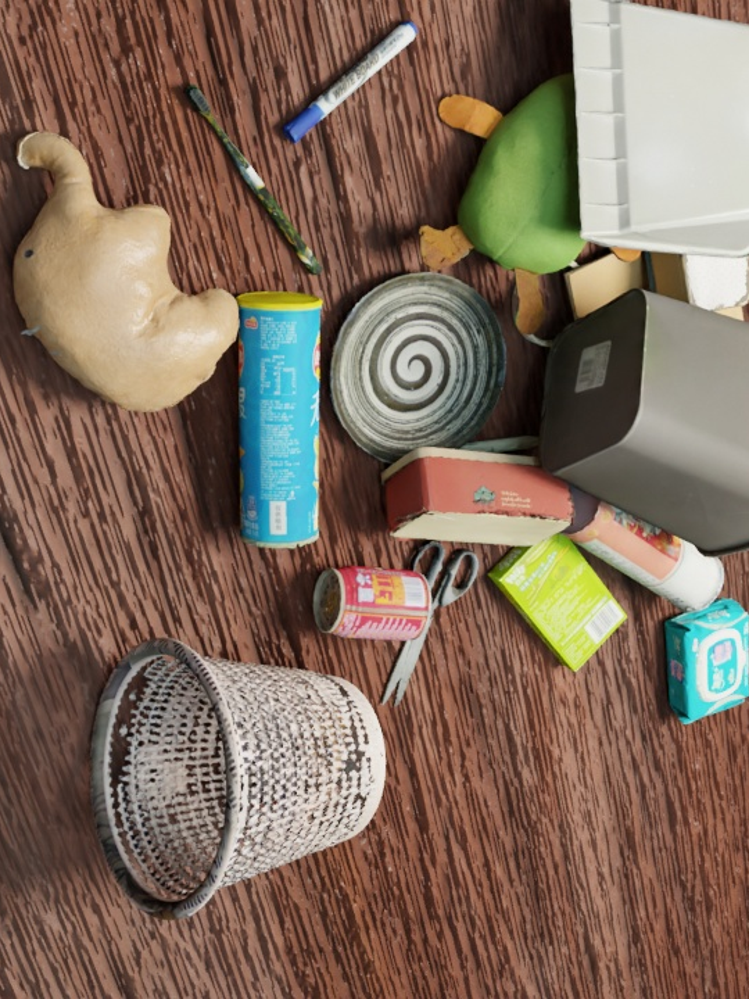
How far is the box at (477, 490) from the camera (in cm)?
118.9
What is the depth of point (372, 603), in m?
1.153
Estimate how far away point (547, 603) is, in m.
1.306
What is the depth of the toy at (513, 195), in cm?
114.0
